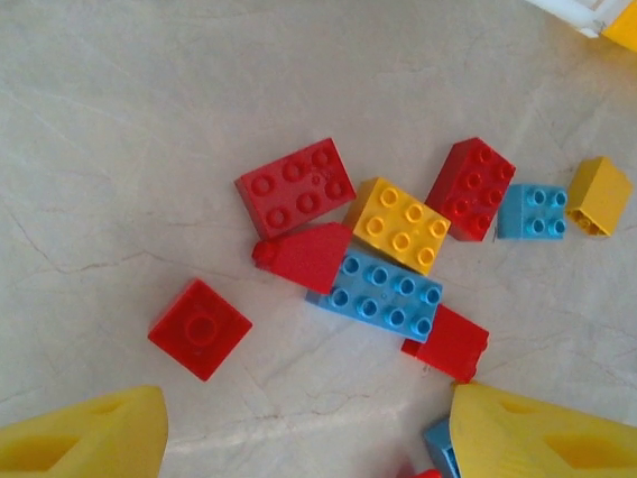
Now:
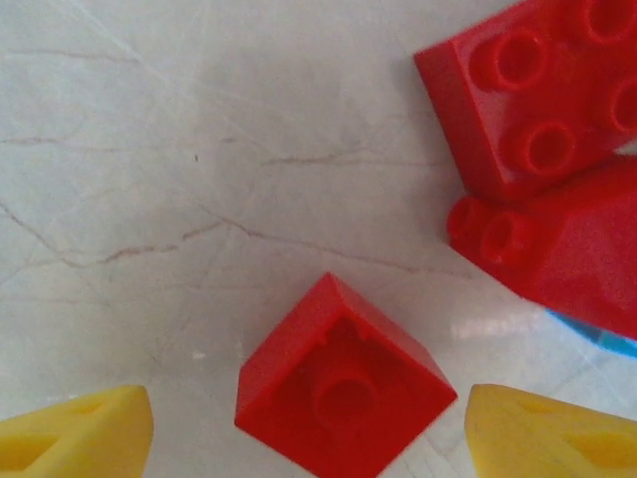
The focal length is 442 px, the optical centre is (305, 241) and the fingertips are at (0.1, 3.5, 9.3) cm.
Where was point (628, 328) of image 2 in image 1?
[314, 286]
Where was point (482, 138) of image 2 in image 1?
[258, 214]
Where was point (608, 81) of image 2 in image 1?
[301, 194]
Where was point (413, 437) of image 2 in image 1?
[231, 348]
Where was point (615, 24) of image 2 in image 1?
[300, 174]
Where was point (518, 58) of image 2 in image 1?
[267, 184]
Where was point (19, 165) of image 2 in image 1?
[42, 221]
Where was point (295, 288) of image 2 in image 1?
[179, 287]
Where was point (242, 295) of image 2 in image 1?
[151, 291]
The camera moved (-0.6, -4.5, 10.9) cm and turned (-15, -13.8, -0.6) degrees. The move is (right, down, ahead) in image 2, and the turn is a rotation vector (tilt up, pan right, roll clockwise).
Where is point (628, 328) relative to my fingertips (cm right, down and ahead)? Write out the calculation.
Same point in image 1: (314, 286)
Lens distortion: small
Corrected for the turn = (314, 286) rotated by (15, 13.8, 0.6) degrees = (424, 169)
Disparity in x = 424 - 628 = -204 px
Pixels from centre = 424 - 305 = 119 px
Depth = (focal length × move right - pixels from centre × move ahead) / disparity = (442 × (-0.6) - 119 × 10.9) / (-204) = (-265.2 - 1297.1) / (-204) = -1562.3 / (-204) = 7.7 cm
Right of the camera = (x - centre x) × depth / focal length = (628 - 305) × 7.7 / 442 = 5.6 cm
Down from the camera = (y - centre y) × depth / focal length = (328 - 241) × 7.7 / 442 = 1.5 cm
From the fingertips = (right, down, depth) - fingertips = (5.6, 1.5, 7.7) - (0.1, 3.5, 9.3) = (5.5, -2.0, -1.6) cm
Between the fingers? no
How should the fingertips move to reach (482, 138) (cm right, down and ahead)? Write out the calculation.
Same point in image 1: (258, 214)
Lens distortion: small
Corrected for the turn = (258, 214) rotated by (15, 13.8, 0.6) degrees = (367, 92)
Disparity in x = 367 - 482 = -115 px
Pixels from centre = 367 - 305 = 62 px
Depth = (focal length × move right - pixels from centre × move ahead) / disparity = (442 × (-0.6) - 62 × 10.9) / (-115) = (-265.2 - 675.8) / (-115) = -941 / (-115) = 8.2 cm
Right of the camera = (x - centre x) × depth / focal length = (482 - 305) × 8.2 / 442 = 3.3 cm
Down from the camera = (y - centre y) × depth / focal length = (138 - 241) × 8.2 / 442 = -1.9 cm
From the fingertips = (right, down, depth) - fingertips = (3.3, -1.9, 8.2) - (0.1, 3.5, 9.3) = (3.2, -5.4, -1.1) cm
Between the fingers? no
